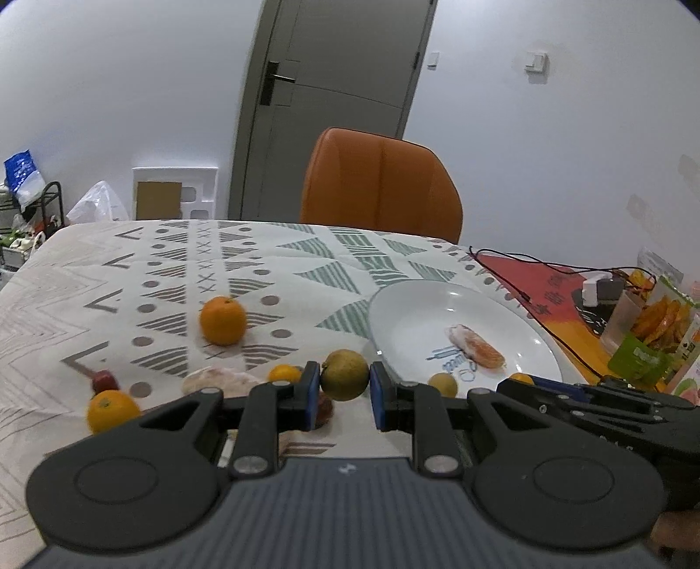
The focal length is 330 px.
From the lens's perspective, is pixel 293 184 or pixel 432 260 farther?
pixel 293 184

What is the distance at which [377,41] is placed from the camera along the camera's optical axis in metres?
1.329

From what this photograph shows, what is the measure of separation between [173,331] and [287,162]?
1506 mm

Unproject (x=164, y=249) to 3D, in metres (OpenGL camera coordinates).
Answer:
(-0.235, 0.055, -0.370)

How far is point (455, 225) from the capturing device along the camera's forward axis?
33.97 inches

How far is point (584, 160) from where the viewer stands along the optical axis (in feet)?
2.384

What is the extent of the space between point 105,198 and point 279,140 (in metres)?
0.915

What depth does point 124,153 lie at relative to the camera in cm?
124.1

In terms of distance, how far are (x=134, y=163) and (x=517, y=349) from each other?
68.56 inches

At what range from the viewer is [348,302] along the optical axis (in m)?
0.352

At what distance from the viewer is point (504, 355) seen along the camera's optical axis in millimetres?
324

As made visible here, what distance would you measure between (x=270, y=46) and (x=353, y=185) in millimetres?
1091

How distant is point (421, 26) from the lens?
4.336 ft

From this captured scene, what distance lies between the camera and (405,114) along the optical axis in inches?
63.44

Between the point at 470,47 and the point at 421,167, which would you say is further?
the point at 470,47

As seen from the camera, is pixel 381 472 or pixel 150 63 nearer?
pixel 381 472

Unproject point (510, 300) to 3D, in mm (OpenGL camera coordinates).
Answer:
(233, -11, -423)

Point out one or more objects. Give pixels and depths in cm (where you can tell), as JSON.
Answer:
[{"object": "white plate", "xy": [420, 306], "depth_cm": 34.7}, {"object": "patterned tablecloth", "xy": [306, 262], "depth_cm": 40.9}, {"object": "black cable", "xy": [524, 297]}, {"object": "greenish-yellow lemon", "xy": [344, 374], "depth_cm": 13.5}, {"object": "red fruit", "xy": [105, 380], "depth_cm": 17.5}, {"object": "orange chair", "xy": [380, 184], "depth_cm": 82.5}]
